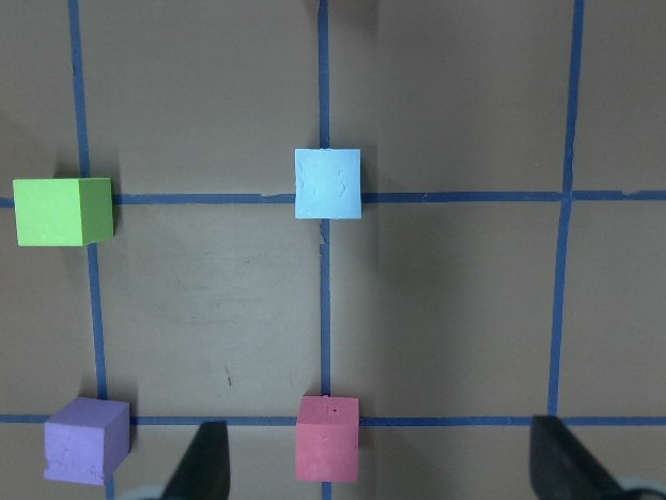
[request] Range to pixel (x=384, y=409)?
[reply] The z-distance from the camera to pixel (x=384, y=409) is 52.9 cm.
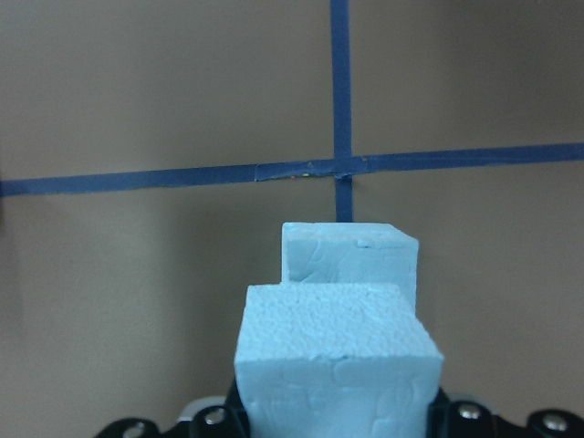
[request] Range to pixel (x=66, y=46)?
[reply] The z-distance from the camera to pixel (x=66, y=46) is 22.9 cm.
